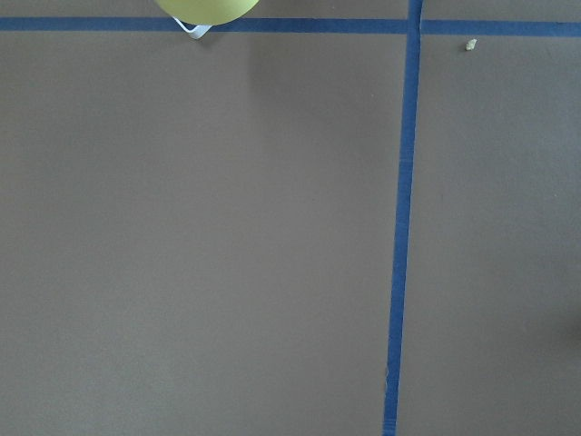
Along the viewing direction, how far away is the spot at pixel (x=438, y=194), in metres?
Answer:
0.305 m
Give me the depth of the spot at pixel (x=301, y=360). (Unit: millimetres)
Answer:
324 mm
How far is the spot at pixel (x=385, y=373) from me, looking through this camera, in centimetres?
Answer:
32.1 cm
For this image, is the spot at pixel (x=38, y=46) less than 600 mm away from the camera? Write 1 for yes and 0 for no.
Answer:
1
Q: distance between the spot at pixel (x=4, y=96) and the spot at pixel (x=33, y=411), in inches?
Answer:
9.9 in
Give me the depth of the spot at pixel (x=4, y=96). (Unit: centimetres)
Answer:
32.0 cm
